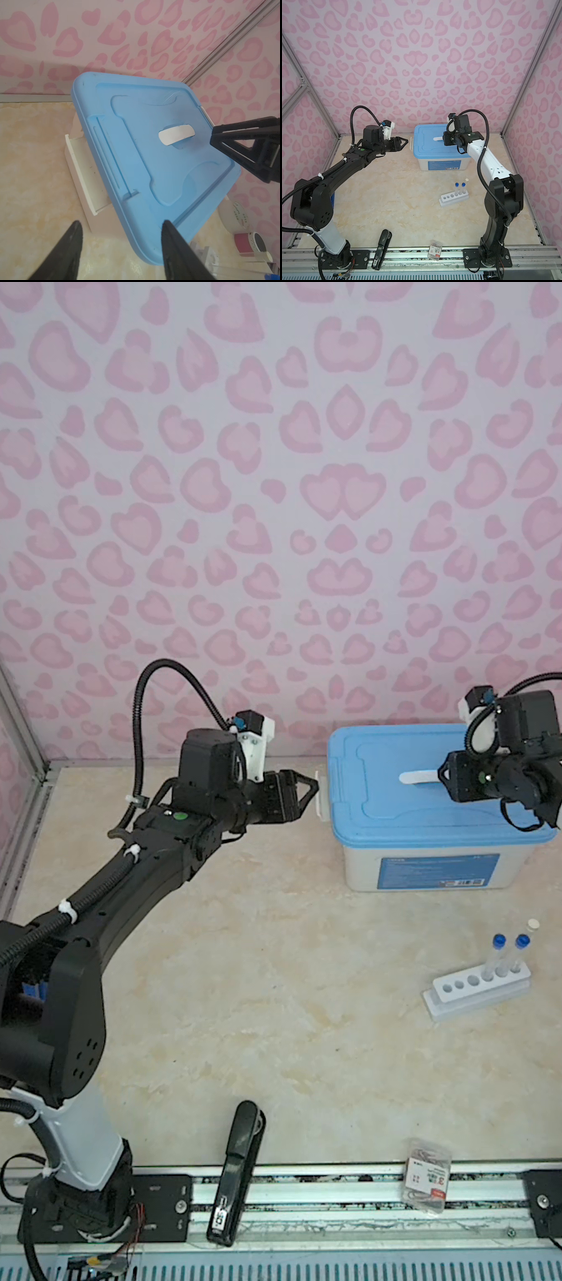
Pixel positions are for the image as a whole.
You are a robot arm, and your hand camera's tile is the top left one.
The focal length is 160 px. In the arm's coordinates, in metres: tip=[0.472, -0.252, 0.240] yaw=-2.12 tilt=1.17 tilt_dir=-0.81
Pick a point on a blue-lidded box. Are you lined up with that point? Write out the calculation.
Blue-lidded box: at (145, 145)
Going straight down, the gripper lands at: (45, 250)
Offset right in the picture ≈ 0.069 m
Offset up in the picture ≈ 0.107 m
Picture right, in the arm's axes = (cos(yaw), sin(yaw)) = (cos(-2.12), sin(-2.12)) = (-0.522, -0.853)
Picture up, in the arm's axes = (-sin(yaw), cos(yaw)) = (0.853, -0.522)
Move = offset right * picture right + offset up * picture up = 0.069 * (-0.522, -0.853) + 0.107 * (0.853, -0.522) = (0.055, -0.115) m
New position = tip + move = (0.472, -0.252) + (0.055, -0.115) = (0.527, -0.367) m
Length of the move = sqrt(0.055^2 + (-0.115)^2) = 0.127 m
Lined up (within 0.02 m)? 0.127 >= 0.02, so no
